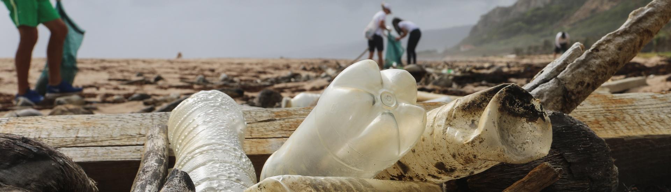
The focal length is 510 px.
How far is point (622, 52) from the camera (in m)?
0.567
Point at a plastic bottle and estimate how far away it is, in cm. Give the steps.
Location: (476, 135)
Endpoints: (376, 177), (543, 111)
Apparent span = √((543 - 376)² + (177 - 111)²) = 180 px
Actual span ≈ 14.4 cm
Depth = focal length × actual span / apparent span = 510 × 14.4 / 180 = 40.8 cm
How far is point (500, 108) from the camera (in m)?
0.394
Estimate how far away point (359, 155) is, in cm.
44.5
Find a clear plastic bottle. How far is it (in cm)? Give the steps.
Location: (353, 125)
Endpoints: (261, 178), (415, 88)
Apparent span = √((415 - 261)² + (178 - 88)²) = 178 px
Actual span ≈ 15.6 cm
Depth = focal length × actual span / apparent span = 510 × 15.6 / 178 = 44.7 cm
